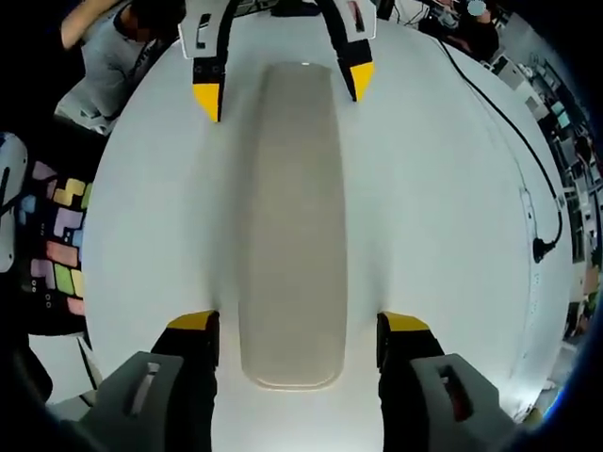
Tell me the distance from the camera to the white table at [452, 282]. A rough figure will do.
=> 12cm.
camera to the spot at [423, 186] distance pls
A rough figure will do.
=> 13cm.
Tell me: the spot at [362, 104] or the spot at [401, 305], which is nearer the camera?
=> The spot at [401, 305].
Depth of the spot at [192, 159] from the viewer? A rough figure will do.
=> 14cm.
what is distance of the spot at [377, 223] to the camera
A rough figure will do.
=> 13cm.
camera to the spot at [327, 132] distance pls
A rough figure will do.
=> 14cm.
